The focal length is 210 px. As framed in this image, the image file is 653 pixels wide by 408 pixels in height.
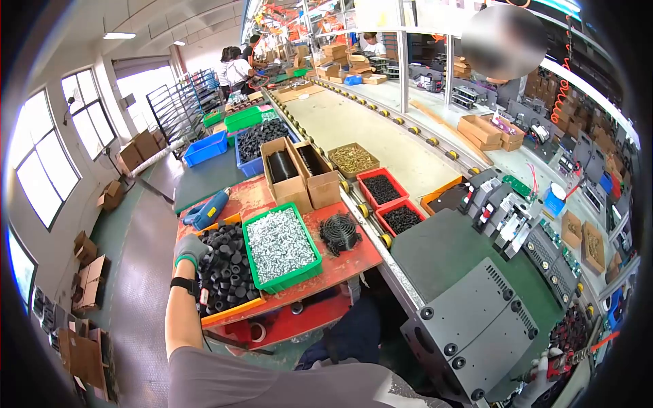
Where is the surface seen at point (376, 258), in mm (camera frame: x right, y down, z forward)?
(133, 151, 540)

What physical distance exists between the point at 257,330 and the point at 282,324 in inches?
4.74

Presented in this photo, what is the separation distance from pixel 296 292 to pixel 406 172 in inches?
26.67

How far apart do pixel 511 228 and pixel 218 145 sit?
4.601ft

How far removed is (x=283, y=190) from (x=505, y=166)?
3.217 ft

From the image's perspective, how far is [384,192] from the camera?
77.3cm

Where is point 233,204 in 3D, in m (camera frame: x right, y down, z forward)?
(-0.384, 0.005, 0.799)

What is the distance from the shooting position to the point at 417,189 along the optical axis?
79.3cm

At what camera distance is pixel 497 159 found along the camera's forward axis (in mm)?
739

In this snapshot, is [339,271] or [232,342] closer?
[339,271]

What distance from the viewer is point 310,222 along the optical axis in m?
0.666

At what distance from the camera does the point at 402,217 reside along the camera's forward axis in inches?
25.32

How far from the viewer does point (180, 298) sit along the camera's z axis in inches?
11.50

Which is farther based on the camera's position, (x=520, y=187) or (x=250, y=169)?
(x=250, y=169)

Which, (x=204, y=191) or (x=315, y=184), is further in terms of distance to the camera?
(x=204, y=191)

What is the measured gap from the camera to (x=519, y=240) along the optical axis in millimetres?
393

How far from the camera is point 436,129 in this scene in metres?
0.962

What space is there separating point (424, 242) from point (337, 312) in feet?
1.791

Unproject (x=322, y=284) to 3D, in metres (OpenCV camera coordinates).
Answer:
(-0.012, 0.211, 0.513)

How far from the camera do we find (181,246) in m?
0.394

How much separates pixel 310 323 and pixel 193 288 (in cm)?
62.4
